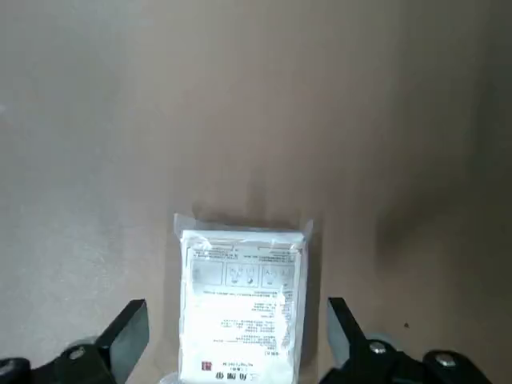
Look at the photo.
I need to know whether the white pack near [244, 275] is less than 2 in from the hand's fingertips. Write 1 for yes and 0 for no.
1
